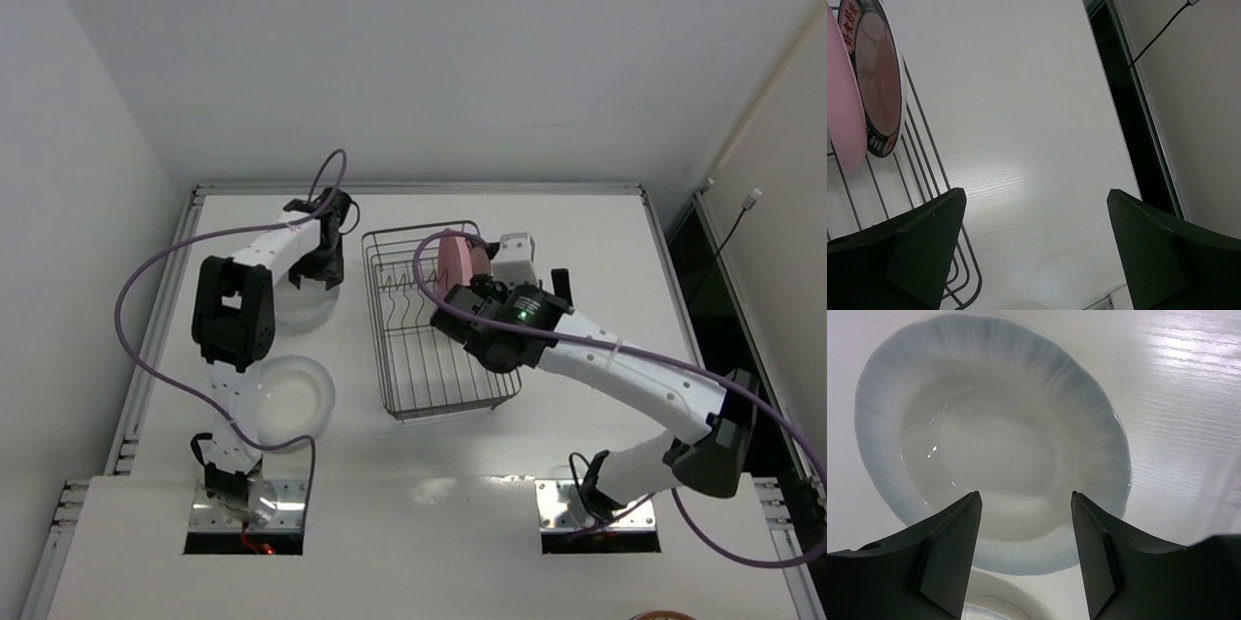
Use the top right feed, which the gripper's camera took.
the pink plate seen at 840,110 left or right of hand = left
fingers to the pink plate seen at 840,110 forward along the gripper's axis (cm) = 7.8
